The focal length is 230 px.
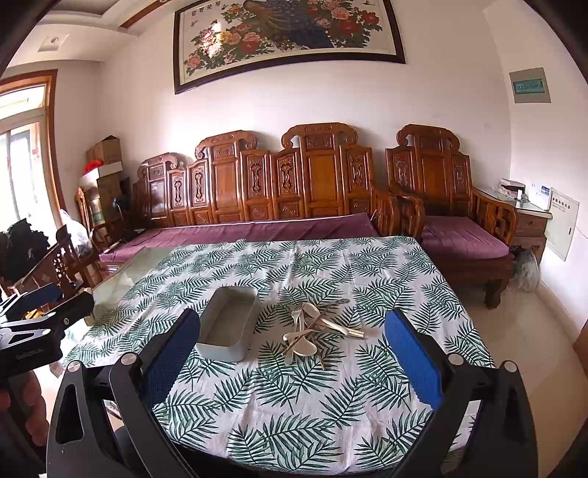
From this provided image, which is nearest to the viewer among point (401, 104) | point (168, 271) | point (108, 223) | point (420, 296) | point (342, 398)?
point (342, 398)

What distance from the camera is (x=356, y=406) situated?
31.1 centimetres

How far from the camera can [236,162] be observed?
5.057 feet

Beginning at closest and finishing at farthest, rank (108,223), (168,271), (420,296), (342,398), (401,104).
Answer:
(342,398) → (420,296) → (168,271) → (401,104) → (108,223)

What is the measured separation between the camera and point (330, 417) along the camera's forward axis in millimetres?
298

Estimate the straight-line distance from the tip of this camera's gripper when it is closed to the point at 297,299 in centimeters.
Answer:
48.3

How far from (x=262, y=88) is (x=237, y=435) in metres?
1.825

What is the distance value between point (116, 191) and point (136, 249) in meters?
0.842

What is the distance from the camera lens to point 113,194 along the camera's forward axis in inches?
62.69

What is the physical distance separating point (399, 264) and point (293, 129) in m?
1.176

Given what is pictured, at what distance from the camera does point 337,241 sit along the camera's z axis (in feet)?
2.943

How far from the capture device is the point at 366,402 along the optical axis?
313 millimetres

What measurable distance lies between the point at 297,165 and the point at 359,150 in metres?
0.442

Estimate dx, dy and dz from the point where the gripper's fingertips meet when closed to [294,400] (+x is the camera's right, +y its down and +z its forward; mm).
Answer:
(2, 235, 208)

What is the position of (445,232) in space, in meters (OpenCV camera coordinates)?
(0.859, -0.086, 1.058)

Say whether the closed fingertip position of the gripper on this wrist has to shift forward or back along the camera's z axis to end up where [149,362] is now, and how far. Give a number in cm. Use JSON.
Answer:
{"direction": "back", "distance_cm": 6.2}

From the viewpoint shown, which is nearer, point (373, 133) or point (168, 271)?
point (168, 271)

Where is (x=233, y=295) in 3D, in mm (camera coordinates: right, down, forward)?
(-161, 128, 601)

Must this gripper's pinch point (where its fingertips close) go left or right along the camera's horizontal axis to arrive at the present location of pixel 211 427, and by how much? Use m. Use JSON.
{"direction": "left", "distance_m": 0.143}

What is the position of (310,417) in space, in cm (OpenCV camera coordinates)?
(3.0, 28.4, 30.2)

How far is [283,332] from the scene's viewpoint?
0.498 meters

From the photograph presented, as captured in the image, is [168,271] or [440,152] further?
[440,152]

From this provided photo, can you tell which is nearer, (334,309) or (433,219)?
(334,309)

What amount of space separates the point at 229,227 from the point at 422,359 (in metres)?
1.549

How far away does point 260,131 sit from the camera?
4.856ft

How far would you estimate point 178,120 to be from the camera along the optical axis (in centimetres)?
149.7

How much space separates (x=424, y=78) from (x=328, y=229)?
1401mm
